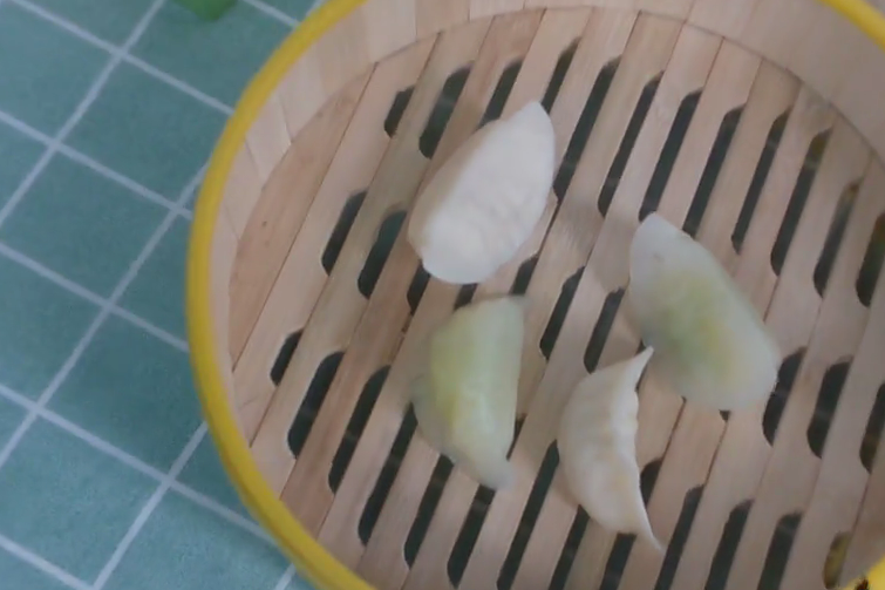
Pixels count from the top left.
Operator: Check the length of the pale dumpling located at <480, 205>.
Robot: 6 centimetres
Operator: How much jaw opening does the pale dumpling located at <480, 205> require?
Robot: 3 centimetres
Operator: Let me know the depth of the pale dumpling located at <480, 205>.
Robot: 30 centimetres
